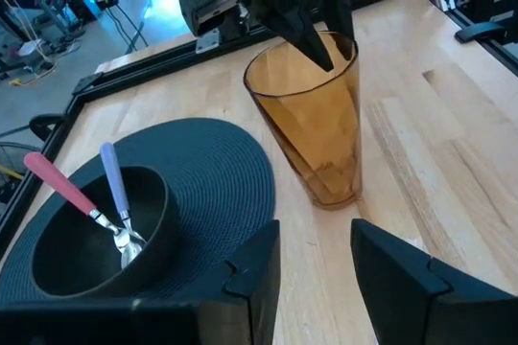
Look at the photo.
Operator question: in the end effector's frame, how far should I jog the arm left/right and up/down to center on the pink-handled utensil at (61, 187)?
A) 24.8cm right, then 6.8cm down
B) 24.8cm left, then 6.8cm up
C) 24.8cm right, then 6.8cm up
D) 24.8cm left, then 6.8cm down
D) 24.8cm left, then 6.8cm down
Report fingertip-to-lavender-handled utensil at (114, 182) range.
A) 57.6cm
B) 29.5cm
B) 29.5cm
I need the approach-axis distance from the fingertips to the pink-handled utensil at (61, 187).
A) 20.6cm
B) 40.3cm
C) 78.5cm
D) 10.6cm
A) 20.6cm
